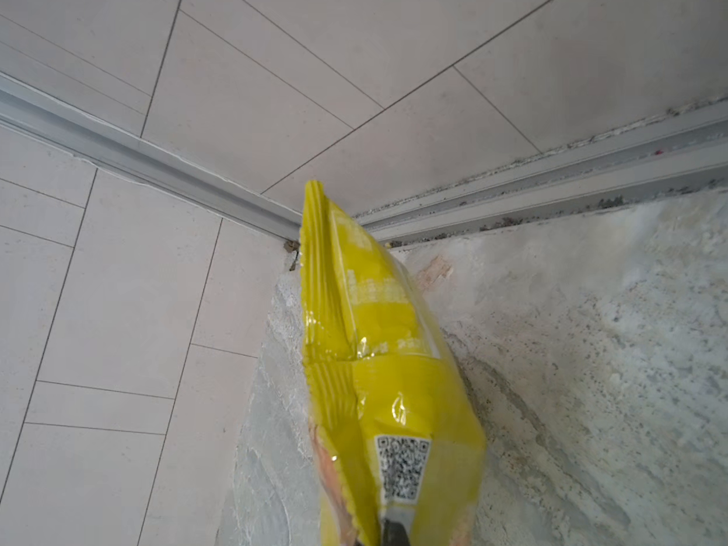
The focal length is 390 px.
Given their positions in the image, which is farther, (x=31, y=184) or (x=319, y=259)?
(x=31, y=184)

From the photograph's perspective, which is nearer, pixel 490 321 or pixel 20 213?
pixel 490 321

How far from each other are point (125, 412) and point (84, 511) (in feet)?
0.313

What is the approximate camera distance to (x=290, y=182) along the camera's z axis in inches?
16.40

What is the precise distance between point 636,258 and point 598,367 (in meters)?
0.043

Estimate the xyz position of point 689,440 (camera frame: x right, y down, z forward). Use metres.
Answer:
(0.108, 0.052, 0.120)

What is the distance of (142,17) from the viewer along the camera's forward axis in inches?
10.00

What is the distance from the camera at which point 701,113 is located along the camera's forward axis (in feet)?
0.628

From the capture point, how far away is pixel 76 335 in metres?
0.391

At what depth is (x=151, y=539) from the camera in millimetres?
406

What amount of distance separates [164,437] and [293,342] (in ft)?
0.599

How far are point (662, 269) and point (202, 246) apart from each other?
1.411 feet

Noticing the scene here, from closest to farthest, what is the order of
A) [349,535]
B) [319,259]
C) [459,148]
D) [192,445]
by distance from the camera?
1. [349,535]
2. [319,259]
3. [459,148]
4. [192,445]

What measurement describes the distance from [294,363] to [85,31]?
26.9 cm

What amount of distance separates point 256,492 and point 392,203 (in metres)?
0.292

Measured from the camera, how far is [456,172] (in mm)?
315

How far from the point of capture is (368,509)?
0.250ft

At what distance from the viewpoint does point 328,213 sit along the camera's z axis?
0.118 metres

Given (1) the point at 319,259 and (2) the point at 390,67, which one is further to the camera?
(2) the point at 390,67

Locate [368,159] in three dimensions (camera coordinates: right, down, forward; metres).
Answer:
(0.004, -0.084, 0.334)

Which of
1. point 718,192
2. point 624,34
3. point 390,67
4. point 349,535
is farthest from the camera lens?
point 390,67

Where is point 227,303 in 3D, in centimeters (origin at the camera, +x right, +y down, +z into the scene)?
(-15.9, 3.6, 46.6)

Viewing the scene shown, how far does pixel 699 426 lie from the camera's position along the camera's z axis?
11.9 centimetres
